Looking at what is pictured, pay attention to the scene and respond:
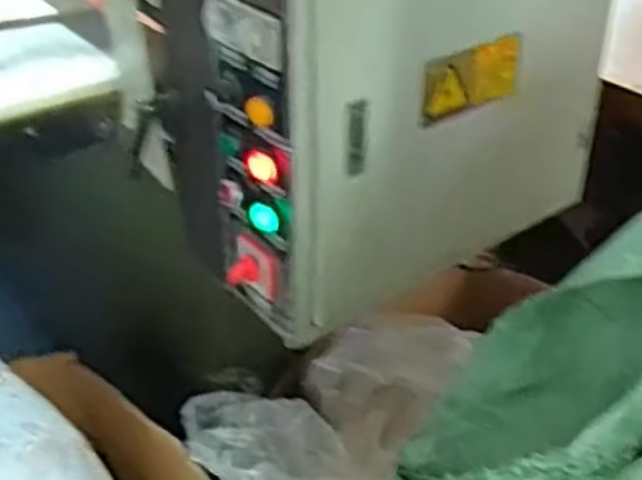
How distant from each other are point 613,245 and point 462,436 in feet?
1.17

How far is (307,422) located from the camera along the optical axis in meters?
1.17

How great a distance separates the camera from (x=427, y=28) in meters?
0.85

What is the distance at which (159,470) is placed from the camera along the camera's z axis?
4.265 ft

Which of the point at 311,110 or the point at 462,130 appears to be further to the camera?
the point at 462,130

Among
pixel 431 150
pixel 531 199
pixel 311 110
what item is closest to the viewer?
pixel 311 110

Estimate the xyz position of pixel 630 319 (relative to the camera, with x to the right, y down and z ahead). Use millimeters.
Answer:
(231, 60, 625)

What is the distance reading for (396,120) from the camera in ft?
2.90

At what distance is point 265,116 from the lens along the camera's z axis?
0.83 m

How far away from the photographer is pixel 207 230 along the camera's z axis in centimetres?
118.1

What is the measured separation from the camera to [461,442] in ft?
2.90

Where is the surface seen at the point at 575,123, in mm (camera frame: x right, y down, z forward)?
(328, -150, 1076)

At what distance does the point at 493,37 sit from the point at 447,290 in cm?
70.1

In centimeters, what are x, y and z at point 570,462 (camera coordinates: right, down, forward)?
(15.3, 13.7, 52.2)

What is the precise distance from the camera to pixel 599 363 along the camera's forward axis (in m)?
0.68

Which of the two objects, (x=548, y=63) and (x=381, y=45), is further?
(x=548, y=63)

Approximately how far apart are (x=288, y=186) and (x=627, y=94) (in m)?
0.89

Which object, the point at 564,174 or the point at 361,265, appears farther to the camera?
the point at 564,174

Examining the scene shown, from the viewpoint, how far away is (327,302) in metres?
0.98

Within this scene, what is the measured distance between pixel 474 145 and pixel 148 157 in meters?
0.39

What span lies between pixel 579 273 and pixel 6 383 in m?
0.72

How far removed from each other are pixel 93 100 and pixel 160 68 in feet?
0.77

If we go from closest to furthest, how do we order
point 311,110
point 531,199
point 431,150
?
point 311,110 < point 431,150 < point 531,199
